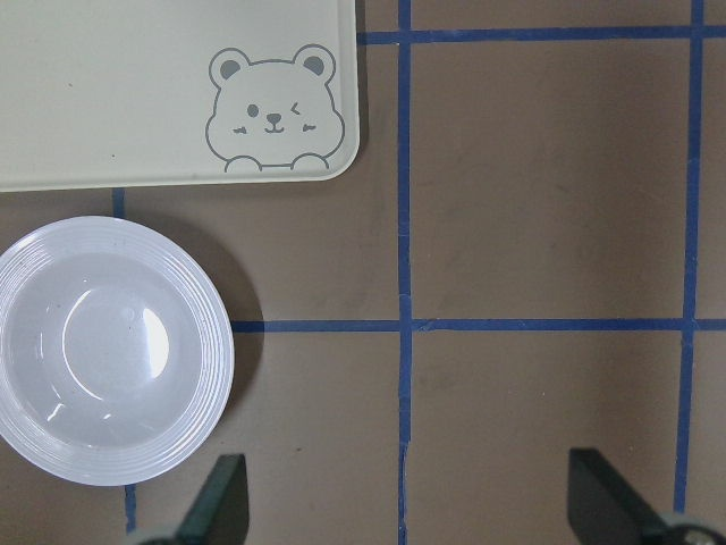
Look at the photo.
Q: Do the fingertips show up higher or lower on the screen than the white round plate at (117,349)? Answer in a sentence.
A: The fingertips are lower in the picture.
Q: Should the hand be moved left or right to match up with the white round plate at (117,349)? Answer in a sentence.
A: With the gripper as reference, the white round plate sits to the left.
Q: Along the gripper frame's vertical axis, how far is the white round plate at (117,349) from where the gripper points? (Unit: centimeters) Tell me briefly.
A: It's 3.5cm down in the gripper's frame.
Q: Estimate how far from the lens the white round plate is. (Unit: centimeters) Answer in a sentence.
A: The camera's distance to the white round plate comes out to 45.3cm.
